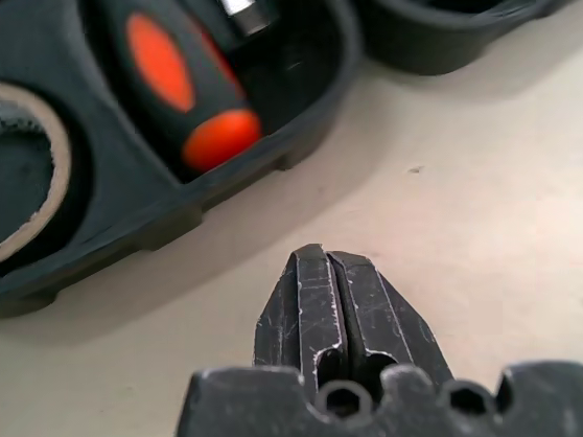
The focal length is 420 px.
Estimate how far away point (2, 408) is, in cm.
11.1
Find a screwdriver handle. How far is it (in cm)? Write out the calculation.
Pixel: (182, 89)
Endpoints: (134, 96), (217, 50)
Span in pixels = √((217 − 134)² + (96 − 50)²) = 95 px
Actual span ≈ 2.7 cm
Distance from the camera = focal length × actual span / span in pixels = 420 × 2.7 / 95 = 11.9 cm
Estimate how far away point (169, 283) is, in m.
0.121
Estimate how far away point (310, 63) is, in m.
0.122
